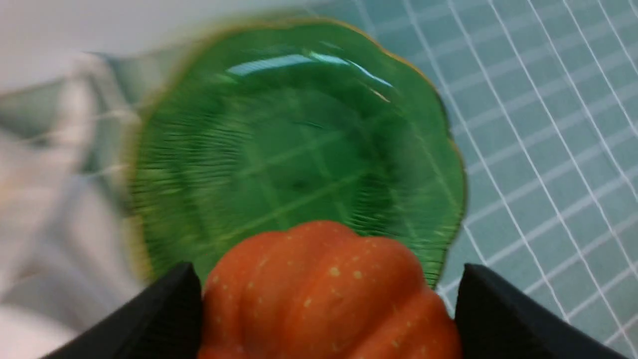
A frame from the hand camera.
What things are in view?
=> Green plate, orange-red ribbed object, black gripper fingers, gridded surface, blurry whitish object
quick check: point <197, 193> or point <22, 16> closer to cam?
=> point <22, 16>
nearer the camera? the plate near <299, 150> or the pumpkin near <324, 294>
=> the pumpkin
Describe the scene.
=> A gripper with dark fingers holds a shiny, ribbed orange-red object that looks like a small pumpkin. Behind it is a green plate with a wavy rim on a grey-green surface with pale grid lines. Something whitish and blurry is at the left.
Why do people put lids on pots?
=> A lid keeps heat and steam in, so food cooks faster.
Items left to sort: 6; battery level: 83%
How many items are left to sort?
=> There are 6 items left to sort.
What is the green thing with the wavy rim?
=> A plate
